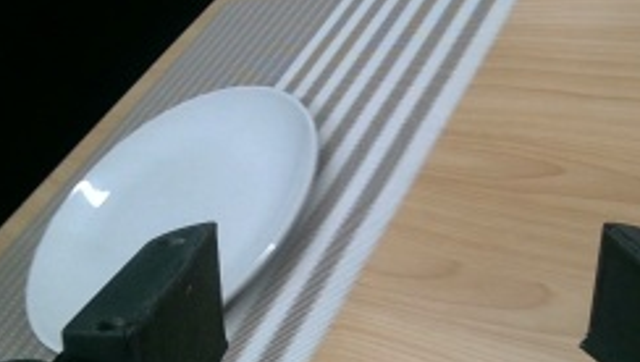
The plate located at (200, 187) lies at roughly 37.5 cm from the camera.
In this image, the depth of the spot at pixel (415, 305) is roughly 24.0 cm.
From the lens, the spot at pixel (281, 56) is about 44.2 cm away.
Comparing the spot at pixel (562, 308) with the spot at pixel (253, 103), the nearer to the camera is the spot at pixel (562, 308).
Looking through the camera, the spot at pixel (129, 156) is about 41.7 cm away.
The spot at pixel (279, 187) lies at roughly 33.7 cm from the camera.
